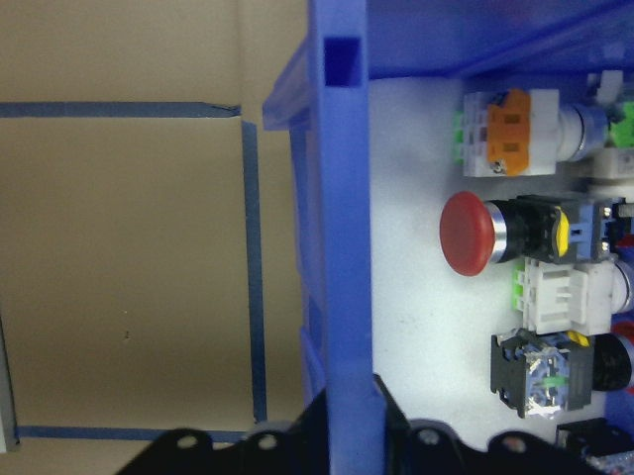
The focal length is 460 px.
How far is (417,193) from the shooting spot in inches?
9.82

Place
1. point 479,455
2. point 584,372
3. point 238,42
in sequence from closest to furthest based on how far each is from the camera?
1. point 479,455
2. point 584,372
3. point 238,42

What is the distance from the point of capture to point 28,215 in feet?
1.055

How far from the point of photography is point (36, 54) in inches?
11.84

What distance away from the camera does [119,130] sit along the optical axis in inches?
12.14

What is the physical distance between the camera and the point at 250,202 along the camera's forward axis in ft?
1.034

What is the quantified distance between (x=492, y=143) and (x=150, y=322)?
0.851ft

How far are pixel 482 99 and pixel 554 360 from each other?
5.41 inches

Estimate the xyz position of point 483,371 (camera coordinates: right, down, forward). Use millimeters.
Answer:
(96, 80, 271)

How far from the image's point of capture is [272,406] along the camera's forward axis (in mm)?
344

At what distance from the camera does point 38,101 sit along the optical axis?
306 millimetres

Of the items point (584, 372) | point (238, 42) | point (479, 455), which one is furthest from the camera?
point (238, 42)

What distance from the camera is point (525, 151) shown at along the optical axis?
0.709ft

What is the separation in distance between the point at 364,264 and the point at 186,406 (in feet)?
0.971

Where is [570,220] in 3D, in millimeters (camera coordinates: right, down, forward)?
(115, -8, 211)

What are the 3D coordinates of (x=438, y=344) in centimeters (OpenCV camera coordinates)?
(6.8, 6.3, 26.7)

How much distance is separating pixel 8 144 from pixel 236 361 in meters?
0.219

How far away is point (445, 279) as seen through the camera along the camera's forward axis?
10.20 inches

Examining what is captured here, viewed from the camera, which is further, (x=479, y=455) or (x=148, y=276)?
(x=148, y=276)

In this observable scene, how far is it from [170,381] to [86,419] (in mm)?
75

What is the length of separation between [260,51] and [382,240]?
0.487ft

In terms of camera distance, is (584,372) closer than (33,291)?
Yes

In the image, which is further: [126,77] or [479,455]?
[126,77]
